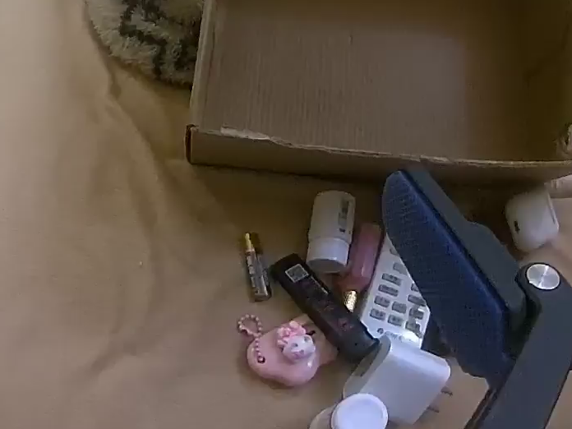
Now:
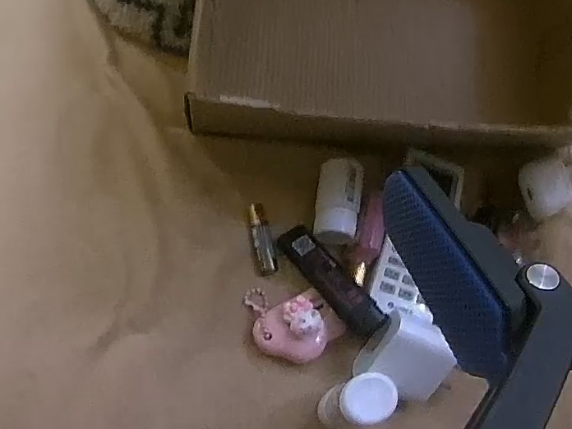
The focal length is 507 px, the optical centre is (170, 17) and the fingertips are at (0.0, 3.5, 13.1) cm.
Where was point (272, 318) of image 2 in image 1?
[266, 342]
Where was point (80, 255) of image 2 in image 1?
[76, 279]
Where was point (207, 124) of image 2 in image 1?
[205, 156]
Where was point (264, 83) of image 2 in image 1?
[262, 117]
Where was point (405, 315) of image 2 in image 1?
[394, 340]
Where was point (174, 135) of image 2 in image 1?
[172, 166]
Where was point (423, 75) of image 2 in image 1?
[416, 110]
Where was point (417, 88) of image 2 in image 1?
[409, 123]
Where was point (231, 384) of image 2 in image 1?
[224, 405]
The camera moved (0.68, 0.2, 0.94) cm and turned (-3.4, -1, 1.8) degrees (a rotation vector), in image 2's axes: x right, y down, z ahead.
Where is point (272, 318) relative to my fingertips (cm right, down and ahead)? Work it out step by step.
Same point in image 1: (266, 342)
Lens distortion: too large to triangulate
Depth by eye ≈ 23.0 cm
Right of the camera ≈ 5.4 cm
Down from the camera ≈ 15.8 cm
Offset = (right, down, depth) - fingertips = (5.4, 15.8, 23.0) - (0.0, 3.5, 13.1) = (5.4, 12.3, 9.9) cm
Would the fingertips close on that exact spot? no
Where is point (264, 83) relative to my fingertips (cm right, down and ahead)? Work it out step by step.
Same point in image 1: (262, 117)
Lens distortion: small
Without the rotation = (262, 117) rotated by (3.4, 1, -1.8) degrees = (273, 83)
Disparity in x = 273 - 264 = 9 px, too small to triangulate
Depth by eye ≈ 33.6 cm
Right of the camera = (x - centre x) * depth / focal length = (264 - 170) * 33.6 / 507 = 6.2 cm
Down from the camera = (y - centre y) * depth / focal length = (83 - 17) * 33.6 / 507 = 4.4 cm
Offset = (right, down, depth) - fingertips = (6.2, 4.4, 33.6) - (0.0, 3.5, 13.1) = (6.2, 0.9, 20.5) cm
Would the fingertips close on that exact spot? no
